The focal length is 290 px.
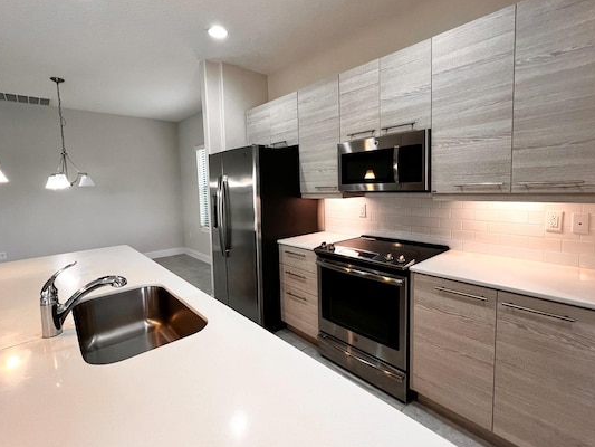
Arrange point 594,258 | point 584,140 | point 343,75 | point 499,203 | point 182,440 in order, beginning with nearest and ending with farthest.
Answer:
point 182,440, point 584,140, point 594,258, point 499,203, point 343,75

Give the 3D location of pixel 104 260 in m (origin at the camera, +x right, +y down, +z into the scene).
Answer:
(-1.40, 0.26, 2.12)

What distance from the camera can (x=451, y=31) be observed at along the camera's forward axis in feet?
5.60

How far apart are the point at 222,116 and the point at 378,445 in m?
3.20

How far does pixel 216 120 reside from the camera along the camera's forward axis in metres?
3.14

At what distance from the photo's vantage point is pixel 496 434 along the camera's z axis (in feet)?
5.20

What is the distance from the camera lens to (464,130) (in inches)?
67.5

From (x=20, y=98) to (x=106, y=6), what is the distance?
3382mm

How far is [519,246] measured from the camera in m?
1.85

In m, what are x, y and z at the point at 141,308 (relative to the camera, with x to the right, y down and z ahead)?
(-0.83, 0.45, 1.57)

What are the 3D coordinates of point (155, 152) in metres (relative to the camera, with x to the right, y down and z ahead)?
(-2.89, -1.46, 5.82)

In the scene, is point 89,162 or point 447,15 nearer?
point 447,15

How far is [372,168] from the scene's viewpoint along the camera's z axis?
220cm

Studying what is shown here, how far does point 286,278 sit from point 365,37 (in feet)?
7.62

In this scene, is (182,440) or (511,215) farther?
(511,215)

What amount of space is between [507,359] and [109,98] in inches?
217

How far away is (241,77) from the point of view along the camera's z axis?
3279 mm

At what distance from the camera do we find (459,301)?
5.31ft

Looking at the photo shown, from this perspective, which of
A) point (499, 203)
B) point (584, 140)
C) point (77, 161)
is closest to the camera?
point (584, 140)

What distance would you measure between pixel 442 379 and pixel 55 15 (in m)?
3.72

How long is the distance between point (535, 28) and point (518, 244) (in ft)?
3.98

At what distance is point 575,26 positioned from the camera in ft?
4.31
